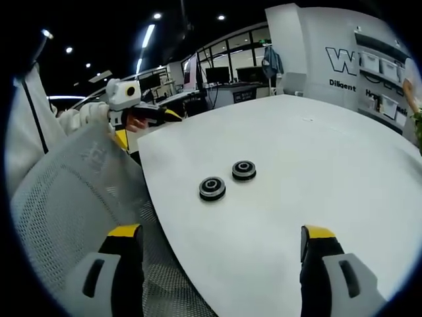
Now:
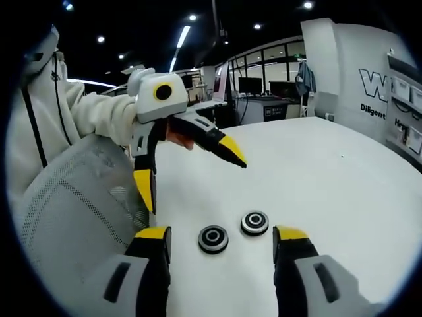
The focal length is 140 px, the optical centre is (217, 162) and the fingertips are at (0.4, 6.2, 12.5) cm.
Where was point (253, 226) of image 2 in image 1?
[242, 171]
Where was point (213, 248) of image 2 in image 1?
[213, 194]
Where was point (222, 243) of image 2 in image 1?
[220, 188]
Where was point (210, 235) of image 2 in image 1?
[208, 184]
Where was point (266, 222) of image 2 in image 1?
[253, 167]
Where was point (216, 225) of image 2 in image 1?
[212, 176]
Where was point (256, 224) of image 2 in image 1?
[244, 169]
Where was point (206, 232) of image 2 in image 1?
[205, 183]
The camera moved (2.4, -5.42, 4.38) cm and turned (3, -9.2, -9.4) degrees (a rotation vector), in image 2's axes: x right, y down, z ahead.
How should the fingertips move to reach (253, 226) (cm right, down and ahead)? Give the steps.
Match in image 1: (242, 171)
Lens distortion: too large to triangulate
Depth by eye ≈ 18.1 cm
Right of the camera ≈ 5.1 cm
Down from the camera ≈ 9.1 cm
From the fingertips = (right, down, depth) - fingertips = (5.1, 9.1, 18.1) - (0.4, 6.2, 12.5) = (4.7, 2.9, 5.6) cm
Would the fingertips close on that exact spot? no
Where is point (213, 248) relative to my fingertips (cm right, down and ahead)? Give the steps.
Match in image 1: (213, 194)
Lens distortion: too large to triangulate
Depth by eye ≈ 15.7 cm
Right of the camera ≈ -0.6 cm
Down from the camera ≈ 11.2 cm
From the fingertips = (right, down, depth) - fingertips = (-0.6, 11.2, 15.7) - (0.4, 6.2, 12.5) = (-1.0, 5.0, 3.2) cm
Would the fingertips close on that exact spot? no
